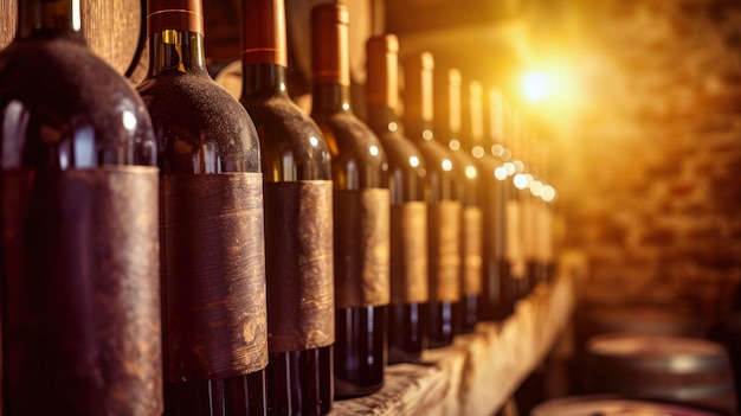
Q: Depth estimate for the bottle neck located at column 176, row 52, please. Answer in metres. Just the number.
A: 0.649
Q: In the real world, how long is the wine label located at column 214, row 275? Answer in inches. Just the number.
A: 4.6
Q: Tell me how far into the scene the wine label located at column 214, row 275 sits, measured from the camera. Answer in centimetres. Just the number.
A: 61.5
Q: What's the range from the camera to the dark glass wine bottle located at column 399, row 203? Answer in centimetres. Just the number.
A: 94.6
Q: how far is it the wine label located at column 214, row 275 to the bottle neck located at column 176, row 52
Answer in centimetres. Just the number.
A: 14.1
